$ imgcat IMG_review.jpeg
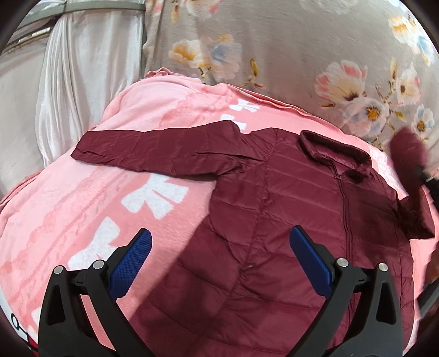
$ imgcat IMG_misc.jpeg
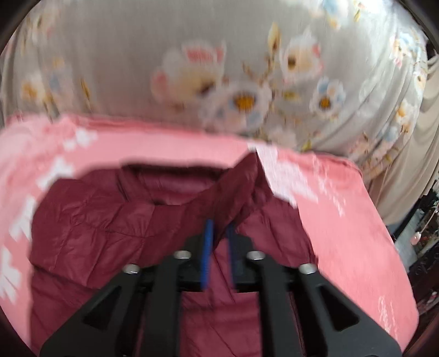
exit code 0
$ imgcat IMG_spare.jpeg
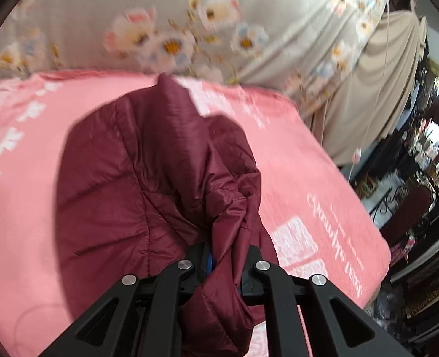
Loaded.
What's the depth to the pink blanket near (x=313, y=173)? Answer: 55.9 centimeters
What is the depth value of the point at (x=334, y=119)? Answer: 82.2 centimeters
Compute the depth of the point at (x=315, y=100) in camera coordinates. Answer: 80.5 centimeters
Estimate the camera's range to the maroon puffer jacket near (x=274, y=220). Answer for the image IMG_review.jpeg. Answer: 24.8 centimeters
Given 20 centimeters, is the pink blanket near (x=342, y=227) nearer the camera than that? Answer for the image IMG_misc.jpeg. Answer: No
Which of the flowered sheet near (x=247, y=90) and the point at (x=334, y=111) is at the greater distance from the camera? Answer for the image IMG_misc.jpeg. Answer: The point at (x=334, y=111)
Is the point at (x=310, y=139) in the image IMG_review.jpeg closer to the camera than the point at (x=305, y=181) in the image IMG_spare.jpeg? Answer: Yes
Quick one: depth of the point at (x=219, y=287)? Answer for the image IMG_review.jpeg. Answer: 17.1 centimeters
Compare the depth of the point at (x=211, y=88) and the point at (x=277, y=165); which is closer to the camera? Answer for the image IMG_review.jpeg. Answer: The point at (x=277, y=165)
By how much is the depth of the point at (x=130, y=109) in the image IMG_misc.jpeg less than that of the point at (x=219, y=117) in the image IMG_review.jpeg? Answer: 8.5 centimeters
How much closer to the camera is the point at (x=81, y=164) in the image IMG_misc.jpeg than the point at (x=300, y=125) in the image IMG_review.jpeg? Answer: 19.0 centimeters
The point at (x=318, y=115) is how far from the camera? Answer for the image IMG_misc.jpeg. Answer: 51.5 centimeters
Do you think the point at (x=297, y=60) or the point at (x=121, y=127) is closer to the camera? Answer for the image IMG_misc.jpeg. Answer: The point at (x=297, y=60)
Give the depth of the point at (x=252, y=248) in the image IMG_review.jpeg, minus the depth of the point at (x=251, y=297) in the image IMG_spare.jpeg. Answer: 15.1 centimeters
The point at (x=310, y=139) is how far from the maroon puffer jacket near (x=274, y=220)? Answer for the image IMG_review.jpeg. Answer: 28.8 centimeters
